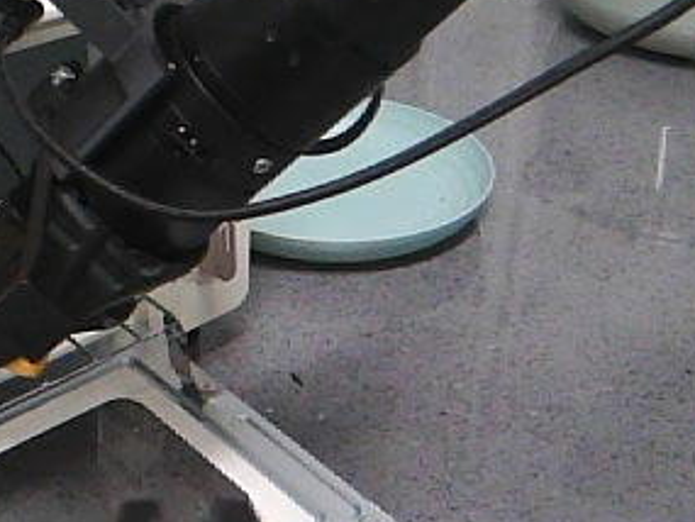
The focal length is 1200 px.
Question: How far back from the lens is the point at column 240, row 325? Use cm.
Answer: roughly 61.5cm

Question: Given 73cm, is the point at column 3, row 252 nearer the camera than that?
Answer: yes

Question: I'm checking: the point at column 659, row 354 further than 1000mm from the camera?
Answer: no

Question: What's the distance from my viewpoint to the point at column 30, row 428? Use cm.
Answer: roughly 47.5cm

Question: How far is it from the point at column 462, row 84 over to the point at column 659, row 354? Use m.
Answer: roughly 0.336m

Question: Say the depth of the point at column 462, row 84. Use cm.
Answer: roughly 90.1cm

